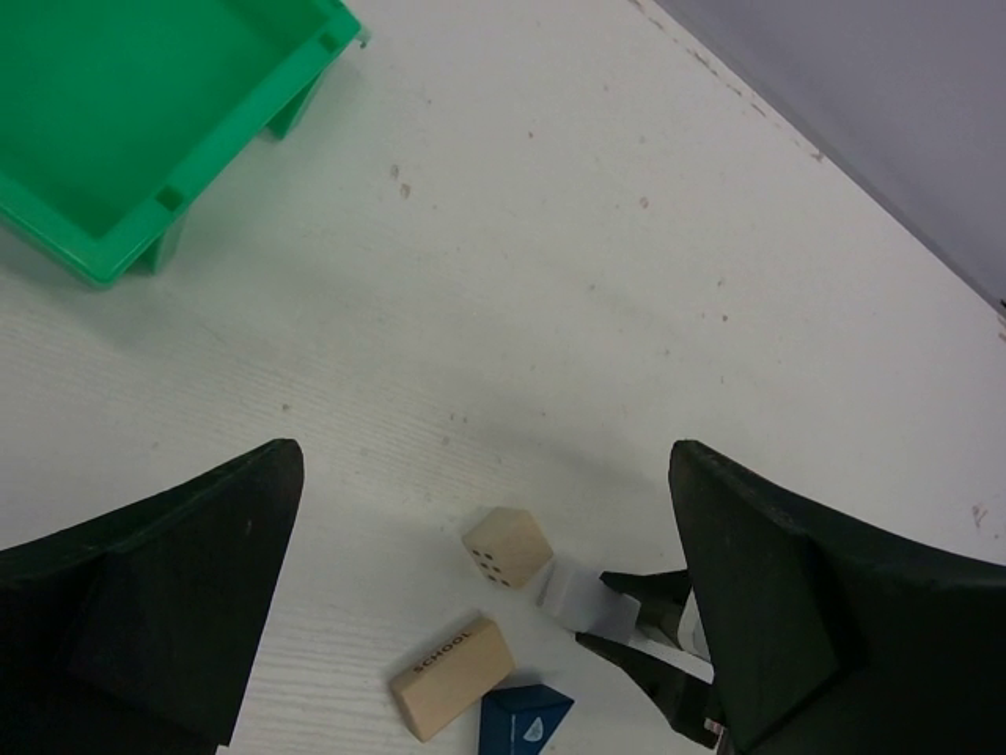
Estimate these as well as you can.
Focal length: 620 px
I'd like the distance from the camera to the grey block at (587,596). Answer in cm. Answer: 36.7 cm
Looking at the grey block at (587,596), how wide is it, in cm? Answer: 3.3 cm
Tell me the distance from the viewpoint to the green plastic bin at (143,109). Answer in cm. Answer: 26.6 cm
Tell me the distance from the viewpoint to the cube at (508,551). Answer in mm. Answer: 309 mm
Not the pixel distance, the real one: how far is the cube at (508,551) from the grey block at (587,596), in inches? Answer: 3.4 in
